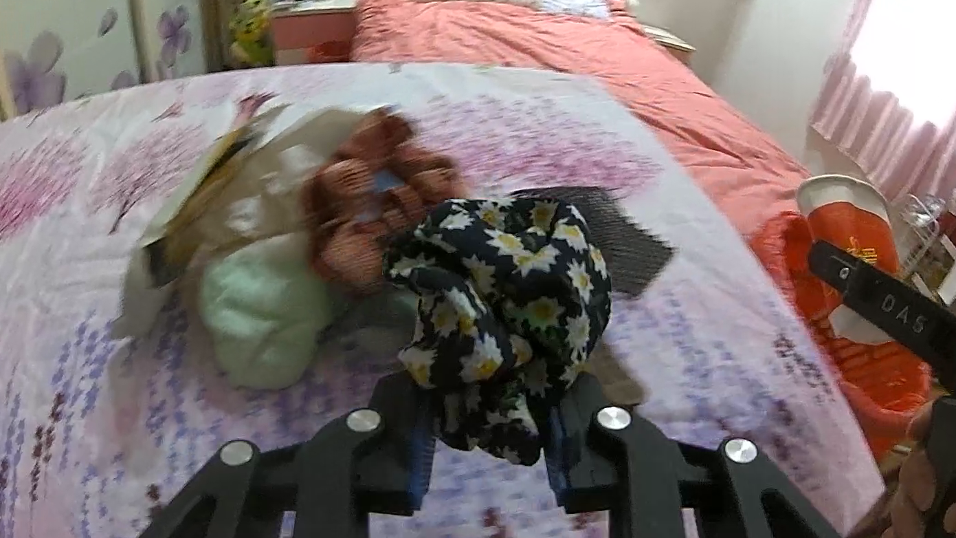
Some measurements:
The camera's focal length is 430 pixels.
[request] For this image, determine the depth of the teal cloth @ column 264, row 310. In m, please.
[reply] 0.18 m
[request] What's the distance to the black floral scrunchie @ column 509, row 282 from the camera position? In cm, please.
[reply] 9 cm
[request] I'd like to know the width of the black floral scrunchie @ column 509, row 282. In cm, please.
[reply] 4 cm
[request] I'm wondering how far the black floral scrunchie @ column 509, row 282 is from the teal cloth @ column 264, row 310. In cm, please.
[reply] 14 cm
